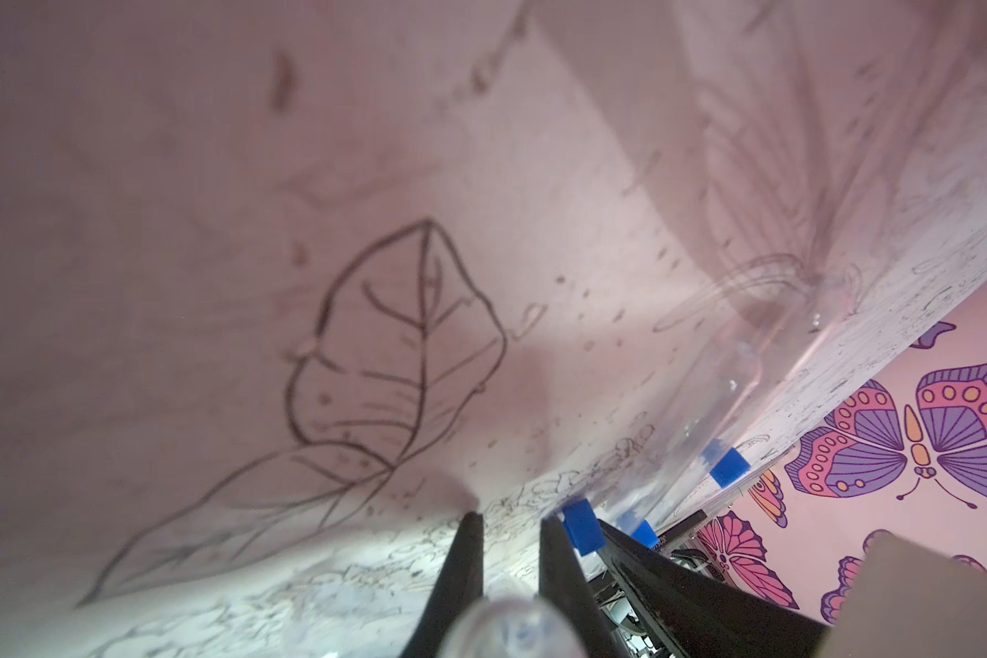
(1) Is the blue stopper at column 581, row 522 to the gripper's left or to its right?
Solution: right
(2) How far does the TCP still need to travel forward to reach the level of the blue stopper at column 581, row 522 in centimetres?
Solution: 2.8 cm
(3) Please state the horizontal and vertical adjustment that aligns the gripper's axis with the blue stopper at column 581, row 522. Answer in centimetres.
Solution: 2.4 cm right, then 3.2 cm down
